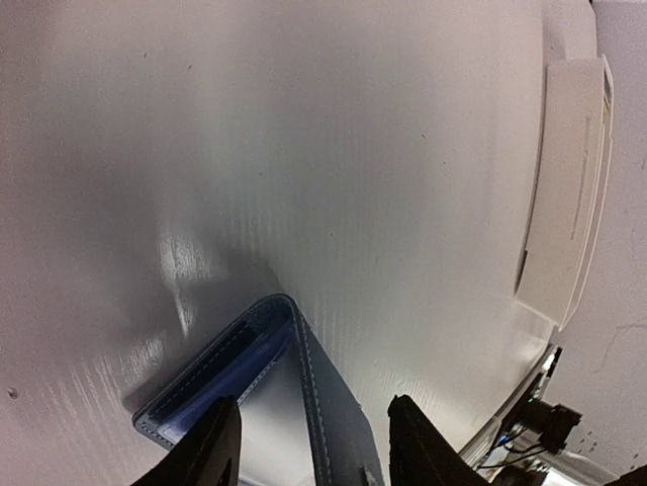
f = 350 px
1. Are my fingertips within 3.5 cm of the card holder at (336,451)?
yes
